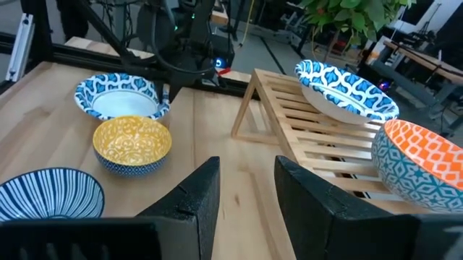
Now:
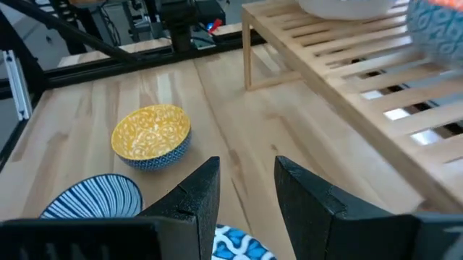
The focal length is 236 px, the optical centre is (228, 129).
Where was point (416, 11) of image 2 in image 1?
[379, 142]
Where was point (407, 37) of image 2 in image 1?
[370, 153]
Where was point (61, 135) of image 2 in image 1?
[43, 111]
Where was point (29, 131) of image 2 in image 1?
[11, 94]
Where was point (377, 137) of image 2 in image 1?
hidden
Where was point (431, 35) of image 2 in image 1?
[385, 164]
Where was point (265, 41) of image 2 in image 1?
[262, 99]
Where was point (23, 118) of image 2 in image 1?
[10, 79]
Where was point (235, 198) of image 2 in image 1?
hidden
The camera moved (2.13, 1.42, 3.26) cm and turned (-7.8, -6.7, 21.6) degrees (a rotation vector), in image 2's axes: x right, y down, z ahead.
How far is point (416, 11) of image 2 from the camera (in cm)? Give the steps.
Same point in image 1: (379, 142)
Lens distortion: small
Without the rotation = (379, 142) rotated by (7.8, 6.7, -21.6) degrees = (411, 42)
Shift in y = 42 - 11 = 31 px
Pixels from centre = 42 - 129 = -87 px
Depth = (focal length × move down - pixels from centre × move ahead) / shift = (236 × 1.42 - (-87) × 3.26) / 31 = (335.12 - (-283.62)) / 31 = 618.74 / 31 = 20.0 cm
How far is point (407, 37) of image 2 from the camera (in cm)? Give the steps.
Same point in image 1: (370, 153)
Lens distortion: small
Without the rotation = (370, 153) rotated by (7.8, 6.7, -21.6) degrees = (404, 58)
Shift in y = 58 - 37 = 21 px
Pixels from centre = 58 - 129 = -71 px
Depth = (focal length × move down - pixels from centre × move ahead) / shift = (236 × 1.42 - (-71) × 3.26) / 21 = (335.12 - (-231.46)) / 21 = 566.58 / 21 = 27.0 cm
